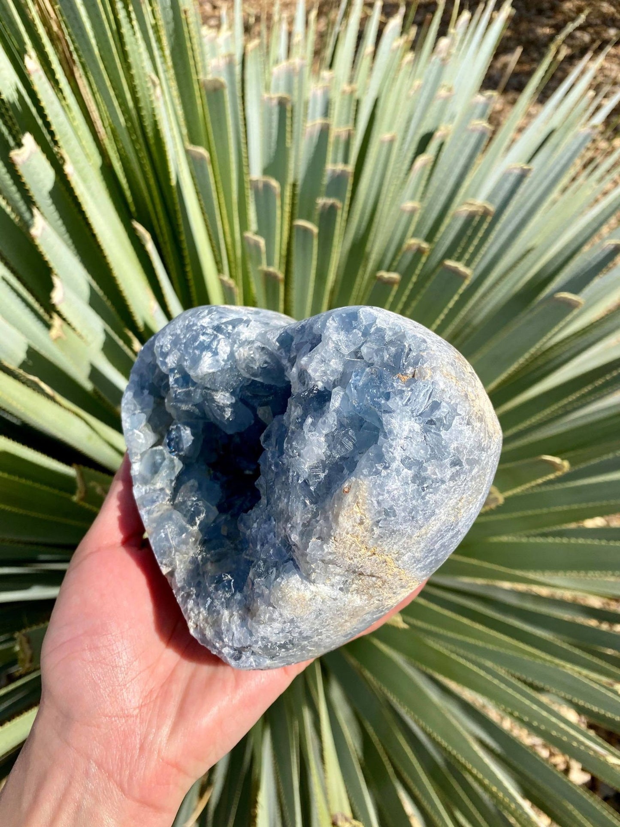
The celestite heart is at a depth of 9.9 in.
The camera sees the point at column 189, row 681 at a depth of 11.8 in.
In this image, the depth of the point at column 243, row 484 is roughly 11.9 in.
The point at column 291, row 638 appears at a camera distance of 10.4 in.
